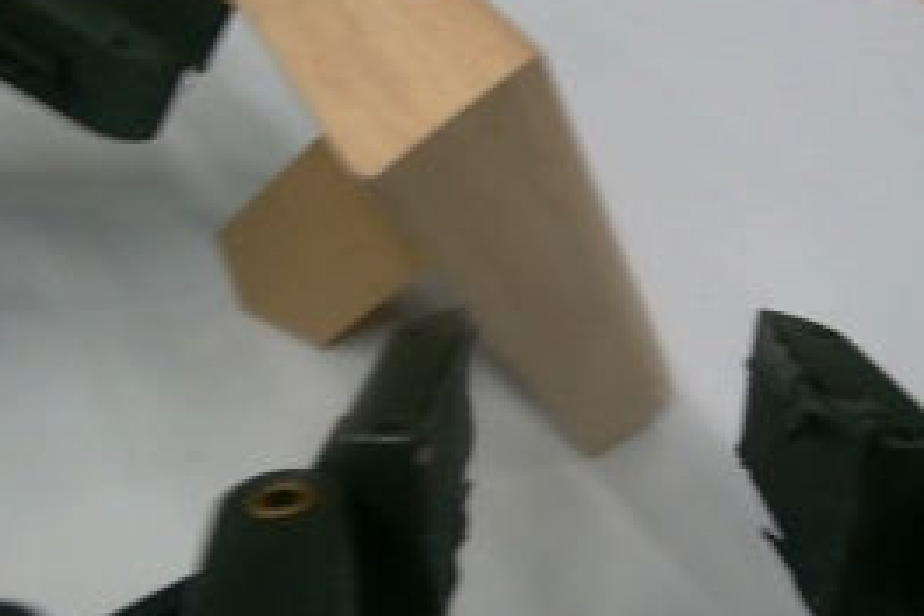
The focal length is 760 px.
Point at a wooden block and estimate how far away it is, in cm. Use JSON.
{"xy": [418, 75], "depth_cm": 9.7}
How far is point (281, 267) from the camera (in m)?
0.20
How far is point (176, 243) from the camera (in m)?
0.24
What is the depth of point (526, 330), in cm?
13.6
